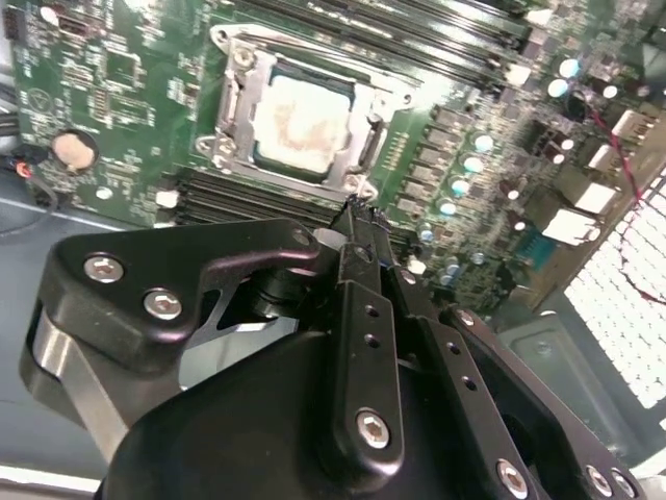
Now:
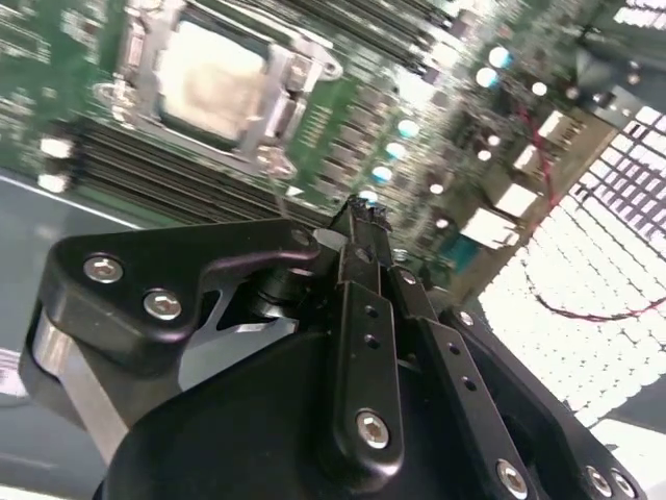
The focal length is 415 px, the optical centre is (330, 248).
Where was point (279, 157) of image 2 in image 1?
[363, 183]
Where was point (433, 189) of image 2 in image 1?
[510, 195]
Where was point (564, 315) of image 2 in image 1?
[665, 305]
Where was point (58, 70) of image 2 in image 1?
[164, 130]
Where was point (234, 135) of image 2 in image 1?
[323, 168]
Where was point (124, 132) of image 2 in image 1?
[221, 177]
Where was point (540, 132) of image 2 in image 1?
[613, 131]
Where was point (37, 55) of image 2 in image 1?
[145, 120]
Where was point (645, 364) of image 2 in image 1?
out of view
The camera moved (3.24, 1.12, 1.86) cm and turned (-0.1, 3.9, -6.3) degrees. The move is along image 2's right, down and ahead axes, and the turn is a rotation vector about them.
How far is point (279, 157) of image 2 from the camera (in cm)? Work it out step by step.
In image 1: (363, 183)
Lens distortion: small
Corrected for the turn = (363, 183) rotated by (0.1, -3.9, 6.3) degrees = (342, 185)
Disparity in x = 342 - 279 = 63 px
Pixels from centre = 342 - 330 = 12 px
Depth = (focal length * move right - pixels from centre * move ahead) / disparity = (415 * 3.24 - 12 * 1.86) / 63 = (1344.6 - 22.32) / 63 = 1322.28 / 63 = 21.0 cm
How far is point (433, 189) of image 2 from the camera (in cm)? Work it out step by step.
In image 1: (510, 195)
Lens distortion: small
Corrected for the turn = (510, 195) rotated by (0.1, -3.9, 6.3) degrees = (482, 214)
Disparity in x = 482 - 433 = 49 px
Pixels from centre = 482 - 330 = 152 px
Depth = (focal length * move right - pixels from centre * move ahead) / disparity = (415 * 3.24 - 152 * 1.86) / 49 = (1344.6 - 282.72) / 49 = 1061.88 / 49 = 21.7 cm
